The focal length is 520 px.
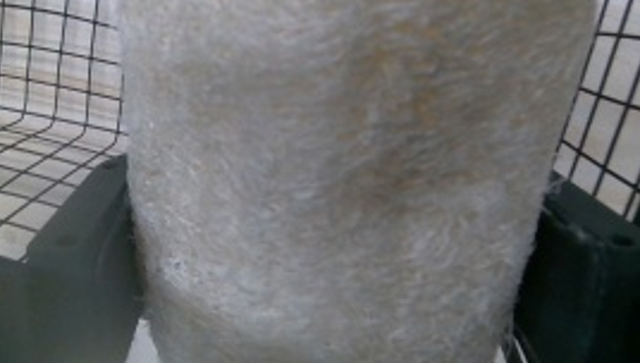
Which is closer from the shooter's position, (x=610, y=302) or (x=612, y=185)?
(x=610, y=302)

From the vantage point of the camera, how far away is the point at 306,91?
53 mm

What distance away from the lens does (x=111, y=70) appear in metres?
0.181

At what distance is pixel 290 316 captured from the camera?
0.068 metres

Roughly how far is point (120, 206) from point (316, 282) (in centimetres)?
3.5

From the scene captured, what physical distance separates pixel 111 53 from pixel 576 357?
0.166 metres

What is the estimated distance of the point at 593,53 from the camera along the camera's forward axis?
162 mm

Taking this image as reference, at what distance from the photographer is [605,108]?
6.48 inches

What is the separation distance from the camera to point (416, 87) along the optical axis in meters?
0.054

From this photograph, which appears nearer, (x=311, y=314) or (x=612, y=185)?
(x=311, y=314)

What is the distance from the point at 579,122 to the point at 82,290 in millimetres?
154

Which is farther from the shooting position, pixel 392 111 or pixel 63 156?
pixel 63 156

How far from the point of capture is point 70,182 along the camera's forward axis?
0.196 m

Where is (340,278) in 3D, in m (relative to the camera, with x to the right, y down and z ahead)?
(0.002, 0.012, 0.065)

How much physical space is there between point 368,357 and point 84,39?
160 mm

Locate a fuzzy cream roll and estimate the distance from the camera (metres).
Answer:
(349,142), 0.055 metres

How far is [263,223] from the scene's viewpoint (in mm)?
61

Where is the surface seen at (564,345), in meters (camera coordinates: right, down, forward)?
(0.035, 0.024, 0.080)
